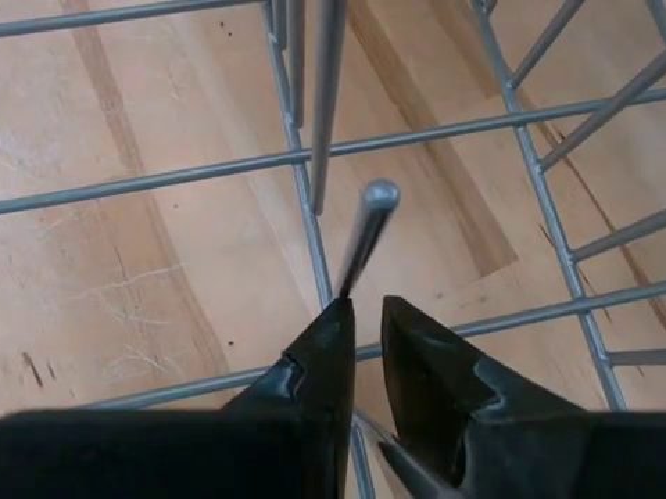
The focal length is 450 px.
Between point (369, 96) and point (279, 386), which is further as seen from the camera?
point (369, 96)

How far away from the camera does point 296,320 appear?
0.528 feet

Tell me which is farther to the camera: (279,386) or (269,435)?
(279,386)

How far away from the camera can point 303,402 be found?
0.060m

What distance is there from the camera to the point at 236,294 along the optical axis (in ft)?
0.533

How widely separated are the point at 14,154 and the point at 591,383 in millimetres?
232

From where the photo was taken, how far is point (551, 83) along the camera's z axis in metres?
0.186

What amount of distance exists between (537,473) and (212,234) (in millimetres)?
141

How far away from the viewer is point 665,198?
17.8 centimetres

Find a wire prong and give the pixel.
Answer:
(358, 236)

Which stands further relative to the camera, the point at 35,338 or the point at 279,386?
the point at 35,338

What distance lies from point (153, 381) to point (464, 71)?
0.171 meters

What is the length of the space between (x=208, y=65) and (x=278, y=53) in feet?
0.095

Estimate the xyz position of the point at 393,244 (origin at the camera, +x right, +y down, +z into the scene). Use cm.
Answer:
(2.2, -0.2, 16.9)

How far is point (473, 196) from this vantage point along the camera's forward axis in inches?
6.85

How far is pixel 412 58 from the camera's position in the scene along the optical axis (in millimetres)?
186

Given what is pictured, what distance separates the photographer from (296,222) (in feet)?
0.555

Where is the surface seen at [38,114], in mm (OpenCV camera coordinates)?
(-117, -54, 174)
